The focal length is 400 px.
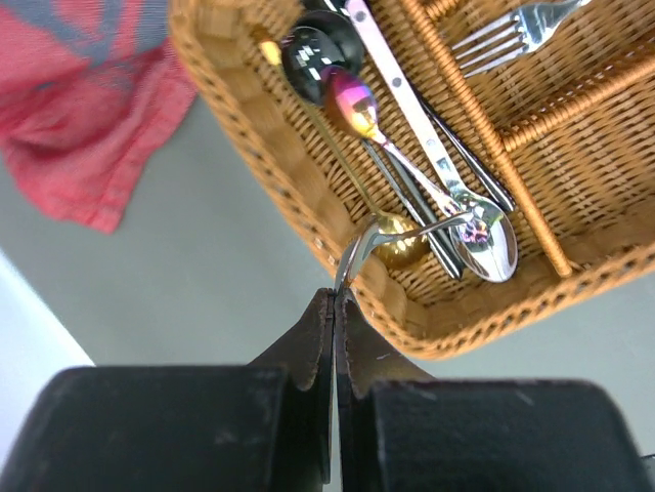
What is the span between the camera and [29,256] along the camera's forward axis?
1.343ft

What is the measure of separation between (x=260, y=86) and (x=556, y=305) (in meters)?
0.24

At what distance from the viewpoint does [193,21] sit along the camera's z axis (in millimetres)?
236

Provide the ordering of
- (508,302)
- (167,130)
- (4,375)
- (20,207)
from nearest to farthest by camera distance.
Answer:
(508,302) → (167,130) → (20,207) → (4,375)

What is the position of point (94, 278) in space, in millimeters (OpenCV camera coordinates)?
(-241, 32, 401)

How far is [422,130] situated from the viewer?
0.873ft

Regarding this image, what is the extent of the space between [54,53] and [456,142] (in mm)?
259

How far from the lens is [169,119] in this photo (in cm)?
30.8

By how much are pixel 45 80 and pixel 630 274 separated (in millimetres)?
379

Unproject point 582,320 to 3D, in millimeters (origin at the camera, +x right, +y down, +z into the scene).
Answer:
(197, 58, 311)

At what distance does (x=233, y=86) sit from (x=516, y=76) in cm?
18.2

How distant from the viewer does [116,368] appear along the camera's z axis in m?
0.04

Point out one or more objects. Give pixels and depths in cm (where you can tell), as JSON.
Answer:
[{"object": "gold spoon", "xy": [394, 251], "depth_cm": 30.8}, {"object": "purple-tinted spoon", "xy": [350, 103], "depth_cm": 25.8}, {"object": "thin curved silver handle", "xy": [358, 247]}, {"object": "silver spoon", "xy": [486, 241], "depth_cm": 27.3}, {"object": "black spoon", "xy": [318, 52], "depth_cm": 24.7}]

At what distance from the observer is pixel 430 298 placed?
1.039 feet

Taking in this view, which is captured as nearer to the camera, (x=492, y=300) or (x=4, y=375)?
(x=492, y=300)

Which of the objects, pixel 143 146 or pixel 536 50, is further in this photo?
pixel 143 146

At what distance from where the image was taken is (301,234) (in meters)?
0.27

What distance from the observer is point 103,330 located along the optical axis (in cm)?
42.5
